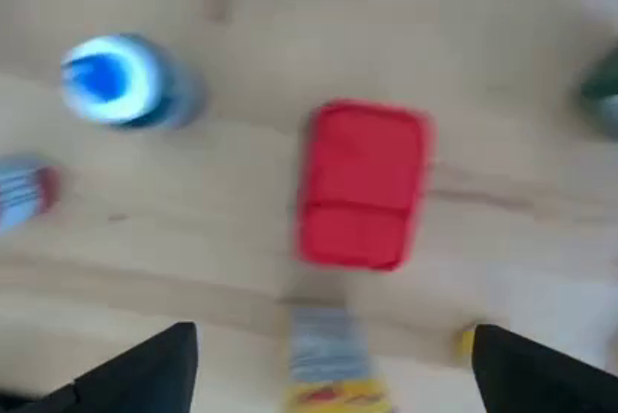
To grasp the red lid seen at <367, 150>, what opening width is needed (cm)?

4.6 cm

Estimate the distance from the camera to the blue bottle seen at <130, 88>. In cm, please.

16.4 cm

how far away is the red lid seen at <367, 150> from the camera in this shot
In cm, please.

18.5 cm

